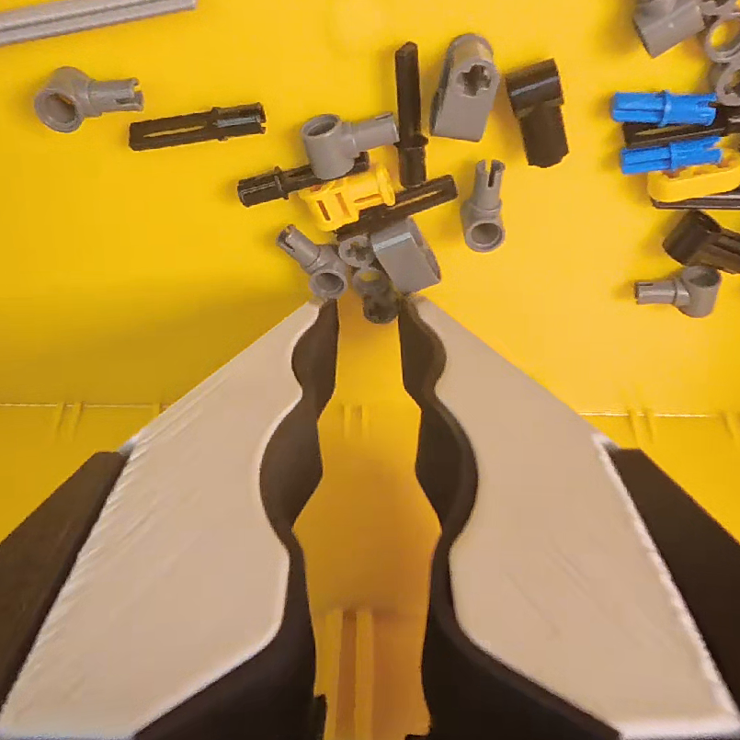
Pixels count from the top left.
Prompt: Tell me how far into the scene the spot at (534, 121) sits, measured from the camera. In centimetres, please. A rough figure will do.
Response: 12

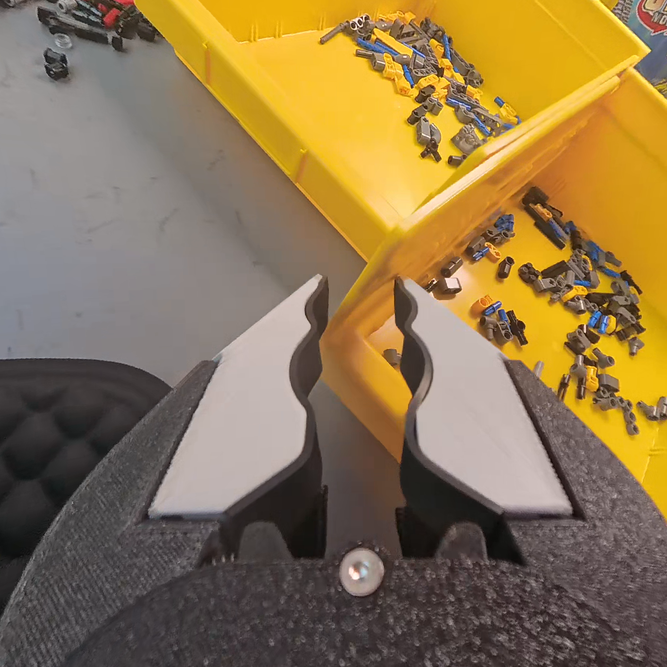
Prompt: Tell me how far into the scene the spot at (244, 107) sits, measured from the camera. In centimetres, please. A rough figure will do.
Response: 21

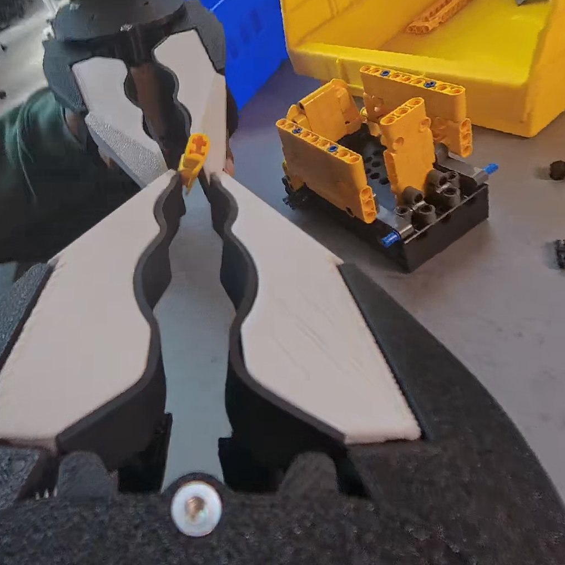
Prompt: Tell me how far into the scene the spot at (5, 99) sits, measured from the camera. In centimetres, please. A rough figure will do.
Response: 318

